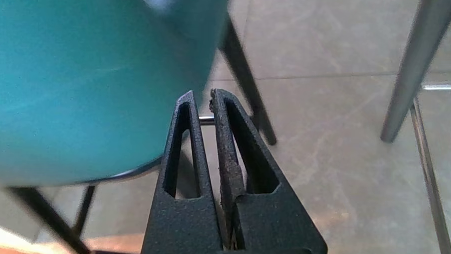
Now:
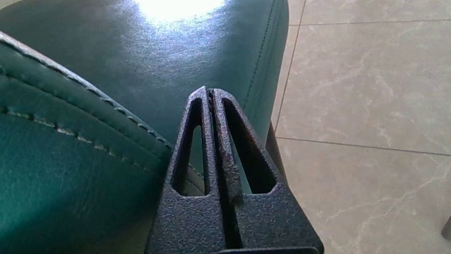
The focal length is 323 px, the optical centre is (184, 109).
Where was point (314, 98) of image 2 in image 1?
[273, 40]
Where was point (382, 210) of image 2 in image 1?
[334, 127]
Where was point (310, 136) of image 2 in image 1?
[271, 74]
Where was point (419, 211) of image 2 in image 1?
[364, 122]
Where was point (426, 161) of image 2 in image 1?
[369, 81]
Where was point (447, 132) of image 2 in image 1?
[386, 54]
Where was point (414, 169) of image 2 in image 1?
[359, 89]
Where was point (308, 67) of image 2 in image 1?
[265, 13]
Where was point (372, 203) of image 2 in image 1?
[325, 122]
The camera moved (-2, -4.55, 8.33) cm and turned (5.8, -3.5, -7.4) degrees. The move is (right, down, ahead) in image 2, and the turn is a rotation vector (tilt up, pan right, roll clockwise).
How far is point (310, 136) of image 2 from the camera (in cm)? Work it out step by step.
Same point in image 1: (271, 74)
Lens distortion: small
With the camera's turn undone = (271, 74) rotated by (-5.8, 3.5, 7.4) degrees = (294, 119)
Parallax in y = 119 − 136 = -17 px
Pixels from centre = 119 − 109 = 10 px
Depth = (focal length × move down − pixels from centre × move ahead) / parallax = (323 × (-4.55) − 10 × 8.33) / (-17) = (-1469.65 − 83.3) / (-17) = -1552.95 / (-17) = 91.4 cm
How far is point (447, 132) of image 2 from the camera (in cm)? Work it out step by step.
Same point in image 1: (386, 54)
Lens distortion: small
With the camera's turn undone = (386, 54) rotated by (-5.8, 3.5, 7.4) degrees = (416, 114)
Parallax in x = 416 − 447 = -31 px
Pixels from centre = 416 − 184 = 232 px
Depth = (focal length × move right − pixels from centre × move ahead) / parallax = (323 × (-2) − 232 × 8.33) / (-31) = (-646 − 1932.56) / (-31) = -2578.56 / (-31) = 83.2 cm
